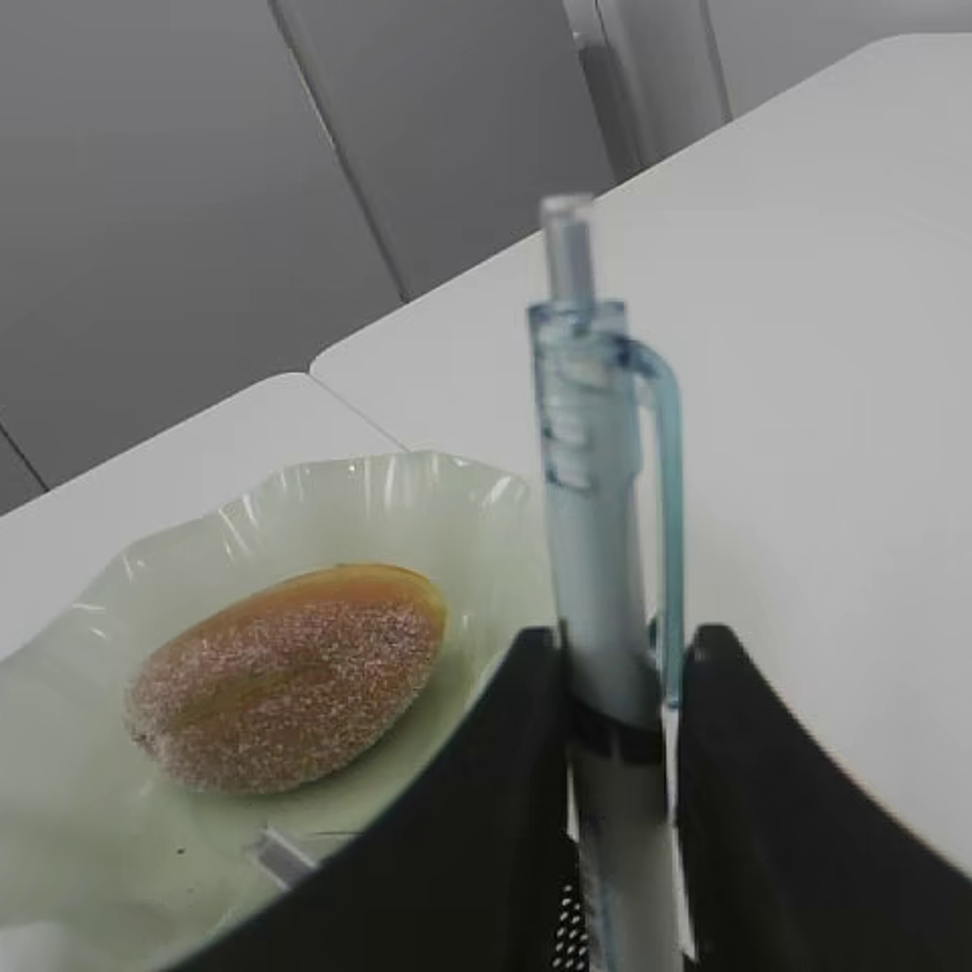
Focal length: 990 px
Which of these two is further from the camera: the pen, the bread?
The bread.
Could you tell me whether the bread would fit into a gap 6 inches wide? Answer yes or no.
Yes.
